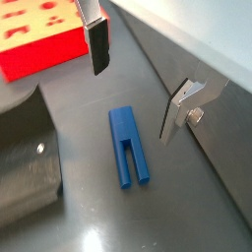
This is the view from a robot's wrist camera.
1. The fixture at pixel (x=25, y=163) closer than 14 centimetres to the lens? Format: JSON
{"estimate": false}
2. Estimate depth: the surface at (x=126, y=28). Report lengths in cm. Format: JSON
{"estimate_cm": 41.7}
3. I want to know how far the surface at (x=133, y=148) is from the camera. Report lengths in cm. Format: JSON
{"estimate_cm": 22.1}
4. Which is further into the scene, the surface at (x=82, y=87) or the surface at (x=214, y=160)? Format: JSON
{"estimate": "surface at (x=82, y=87)"}
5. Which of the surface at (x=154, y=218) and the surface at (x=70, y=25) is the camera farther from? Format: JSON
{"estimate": "surface at (x=70, y=25)"}
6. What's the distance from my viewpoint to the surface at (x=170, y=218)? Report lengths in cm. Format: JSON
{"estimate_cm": 19.1}
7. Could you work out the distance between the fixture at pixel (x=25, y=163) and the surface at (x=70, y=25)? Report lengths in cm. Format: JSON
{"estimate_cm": 22.6}
